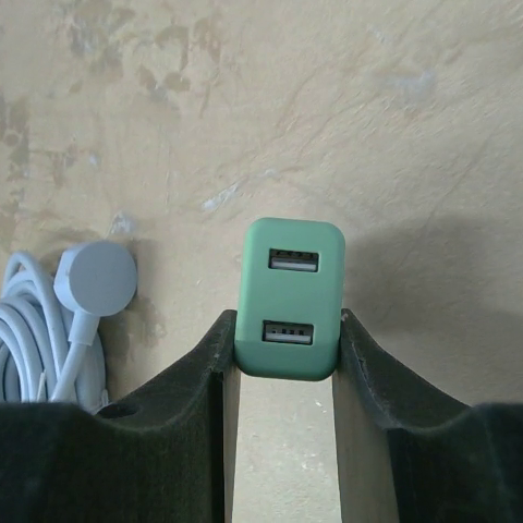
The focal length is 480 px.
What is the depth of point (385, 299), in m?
0.165
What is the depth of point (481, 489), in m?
0.035
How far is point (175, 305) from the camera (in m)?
0.225
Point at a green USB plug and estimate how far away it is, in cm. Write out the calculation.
Position in the image: (289, 316)
Edges: (283, 378), (297, 220)
Size in the image = √((297 − 283)² + (378 − 220)²) = 159 px
True size ≈ 4.0 cm
Distance = focal length × true size / size in the image = 480 × 4.0 / 159 = 12.1 cm
